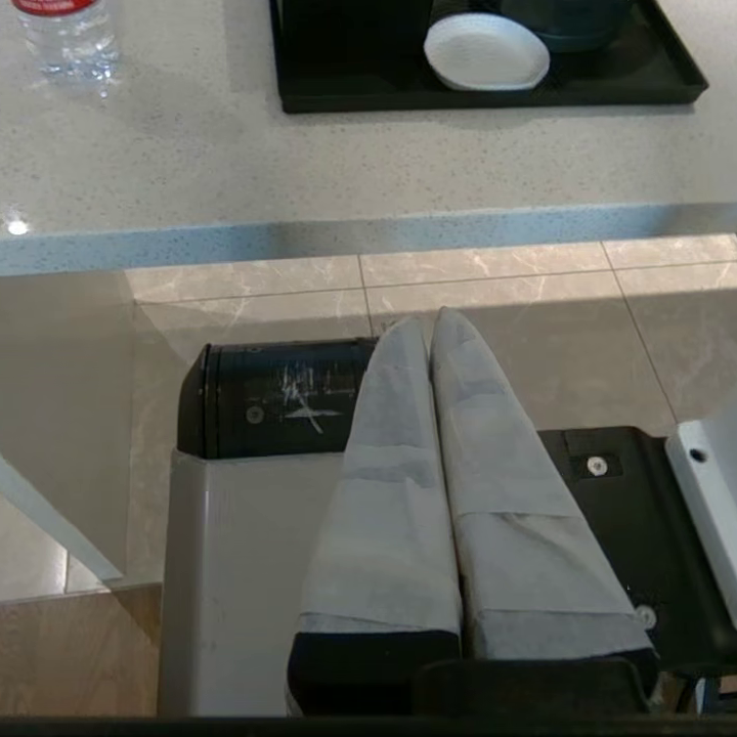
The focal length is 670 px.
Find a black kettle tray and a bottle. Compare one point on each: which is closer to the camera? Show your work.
Black kettle tray: at (640, 73), depth: about 56.9 cm
Bottle: at (72, 52), depth: about 48.1 cm
Depths: 48.1 < 56.9
Closer: bottle
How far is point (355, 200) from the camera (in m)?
0.47
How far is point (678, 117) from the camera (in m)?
0.55
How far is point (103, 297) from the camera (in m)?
1.14
